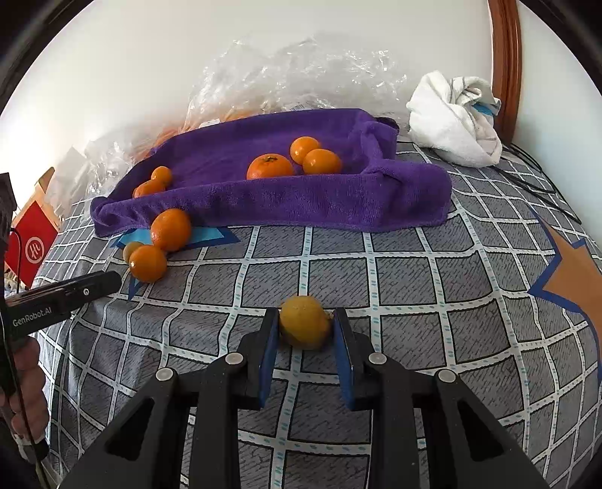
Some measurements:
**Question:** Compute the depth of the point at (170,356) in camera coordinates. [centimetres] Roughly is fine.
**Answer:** Around 12 centimetres.

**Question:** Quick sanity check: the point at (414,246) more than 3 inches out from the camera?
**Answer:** Yes.

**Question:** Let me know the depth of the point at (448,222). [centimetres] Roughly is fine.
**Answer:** Around 16 centimetres.

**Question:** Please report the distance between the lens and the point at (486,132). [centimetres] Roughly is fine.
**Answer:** Around 20 centimetres.

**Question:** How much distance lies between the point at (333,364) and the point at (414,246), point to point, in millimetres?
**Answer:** Around 96 millimetres.

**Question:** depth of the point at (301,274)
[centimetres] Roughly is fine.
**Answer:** Around 15 centimetres.

